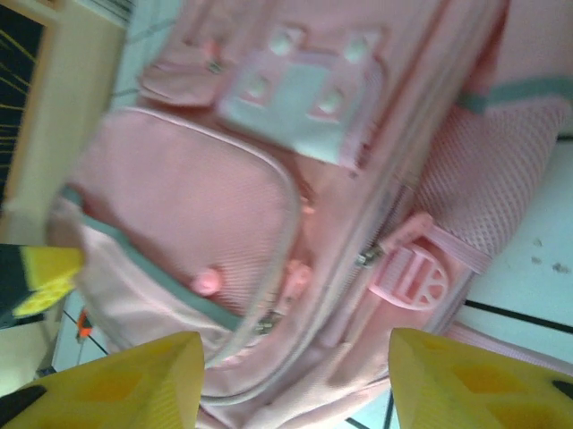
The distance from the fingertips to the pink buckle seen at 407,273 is 112 millimeters.
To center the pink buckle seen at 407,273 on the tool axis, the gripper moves 62 millimeters right and 37 millimeters down.
